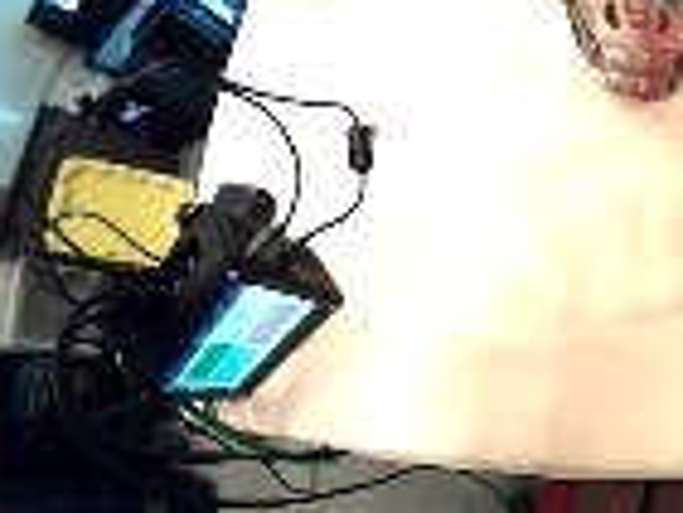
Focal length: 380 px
How much farther from the viewer is point x=239, y=2 than point x=603, y=196, in mm?
1272 millimetres
Is point x=2, y=297 at less than 2000 millimetres from the camera? Reply YES or NO.
YES
Is point x=588, y=263 at a shallower depth than point x=627, y=346? Reply YES or NO.
NO
